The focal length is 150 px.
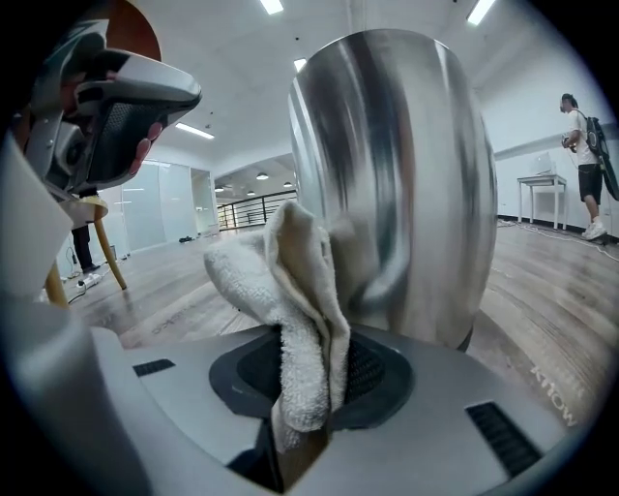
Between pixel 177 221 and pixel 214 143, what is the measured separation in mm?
3117

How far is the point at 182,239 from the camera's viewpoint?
2.65m

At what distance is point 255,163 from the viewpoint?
4307 millimetres

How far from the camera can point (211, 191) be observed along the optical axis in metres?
4.52

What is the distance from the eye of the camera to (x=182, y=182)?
11.321ft

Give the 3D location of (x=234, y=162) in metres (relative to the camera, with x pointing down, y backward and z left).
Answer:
(-3.049, -4.380, 2.704)

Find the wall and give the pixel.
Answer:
(530, 102)

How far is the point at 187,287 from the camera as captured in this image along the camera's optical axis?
0.37 meters

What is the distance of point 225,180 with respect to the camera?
4924 mm

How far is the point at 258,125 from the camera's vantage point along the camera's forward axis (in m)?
3.70

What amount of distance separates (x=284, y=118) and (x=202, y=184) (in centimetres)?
371.7

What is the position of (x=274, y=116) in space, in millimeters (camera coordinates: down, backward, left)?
(-4030, -3498, 1125)

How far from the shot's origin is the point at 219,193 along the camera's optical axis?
5.06 meters

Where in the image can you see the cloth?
[290,292]

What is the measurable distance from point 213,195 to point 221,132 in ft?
7.41

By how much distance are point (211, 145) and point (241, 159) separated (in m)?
1.51
